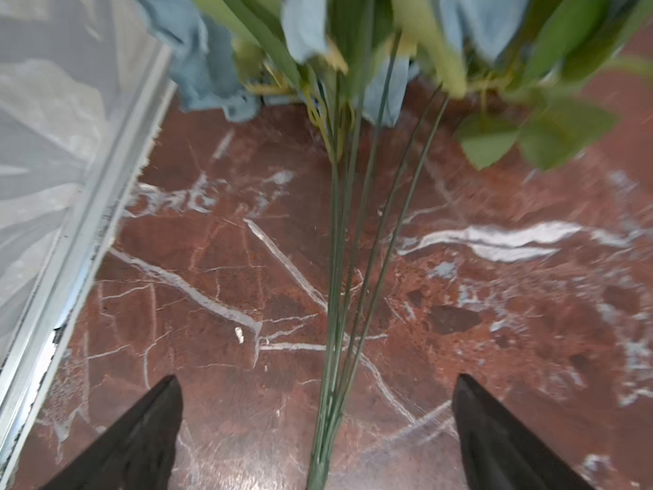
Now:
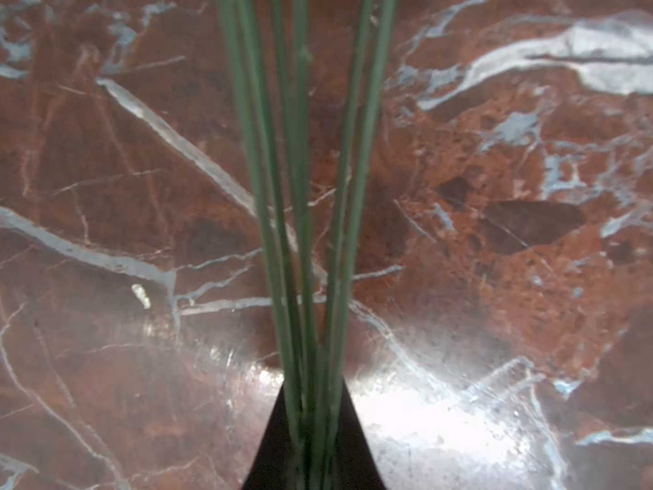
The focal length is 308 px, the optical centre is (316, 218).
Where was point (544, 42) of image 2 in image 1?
[456, 232]
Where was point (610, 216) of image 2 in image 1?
[494, 320]
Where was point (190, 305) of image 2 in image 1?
[266, 343]
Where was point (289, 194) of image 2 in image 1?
[330, 287]
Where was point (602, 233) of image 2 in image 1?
[490, 329]
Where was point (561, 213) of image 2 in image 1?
[469, 315]
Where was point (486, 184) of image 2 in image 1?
[431, 295]
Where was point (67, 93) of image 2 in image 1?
[227, 223]
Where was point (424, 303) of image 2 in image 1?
[398, 358]
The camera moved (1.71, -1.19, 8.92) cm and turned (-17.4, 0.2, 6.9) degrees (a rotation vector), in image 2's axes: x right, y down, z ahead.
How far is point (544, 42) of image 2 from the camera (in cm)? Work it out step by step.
Match in image 1: (456, 232)
Lens distortion: small, but non-square pixels can throw off triangulation
Depth by eye ≈ 8.0 cm
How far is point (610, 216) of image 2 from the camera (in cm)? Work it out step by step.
Match in image 1: (494, 320)
Lens distortion: small
Without the rotation = (494, 320) rotated by (17.4, -0.2, -6.9) degrees = (490, 202)
Parallax in x = 490 - 610 = -120 px
Pixels from centre = 490 - 316 = 174 px
Depth = (focal length × move right - pixels from centre × move ahead) / parallax = (308 × 1.71 - 174 × 8.92) / (-120) = (526.68 - 1552.08) / (-120) = -1025.4 / (-120) = 8.5 cm
